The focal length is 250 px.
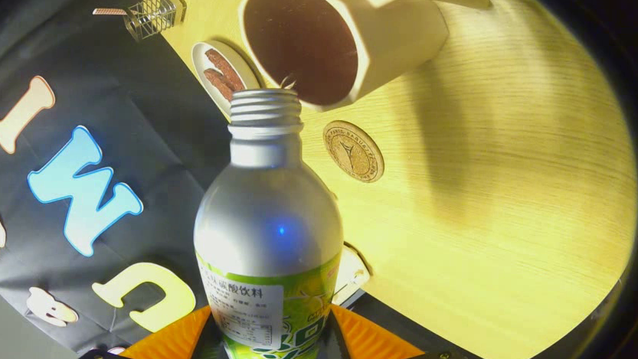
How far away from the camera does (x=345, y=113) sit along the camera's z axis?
0.941 feet

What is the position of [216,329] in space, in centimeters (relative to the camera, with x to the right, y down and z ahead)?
(-5.3, 9.4, 10.5)

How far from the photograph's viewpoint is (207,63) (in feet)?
1.34

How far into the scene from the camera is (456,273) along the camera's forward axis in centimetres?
30.7

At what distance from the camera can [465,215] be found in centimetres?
23.9

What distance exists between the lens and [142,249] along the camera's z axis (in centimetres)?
57.8

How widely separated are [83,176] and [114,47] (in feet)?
1.59

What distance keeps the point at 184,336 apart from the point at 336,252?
8.7cm

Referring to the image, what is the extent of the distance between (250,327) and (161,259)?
2.318 ft

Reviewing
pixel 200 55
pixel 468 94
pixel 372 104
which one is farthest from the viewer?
pixel 200 55

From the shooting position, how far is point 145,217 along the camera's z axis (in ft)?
1.91

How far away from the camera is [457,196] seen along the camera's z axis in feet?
0.77

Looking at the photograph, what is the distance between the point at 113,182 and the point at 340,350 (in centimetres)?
74.3

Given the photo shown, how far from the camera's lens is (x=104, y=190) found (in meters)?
0.52

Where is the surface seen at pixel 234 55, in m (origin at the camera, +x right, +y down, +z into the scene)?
(-0.112, -0.214, 0.313)

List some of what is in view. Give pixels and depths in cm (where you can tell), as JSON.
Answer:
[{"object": "cup", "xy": [338, 38]}, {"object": "bottle", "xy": [267, 245], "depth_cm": 7.8}]

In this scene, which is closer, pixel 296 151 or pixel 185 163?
pixel 296 151
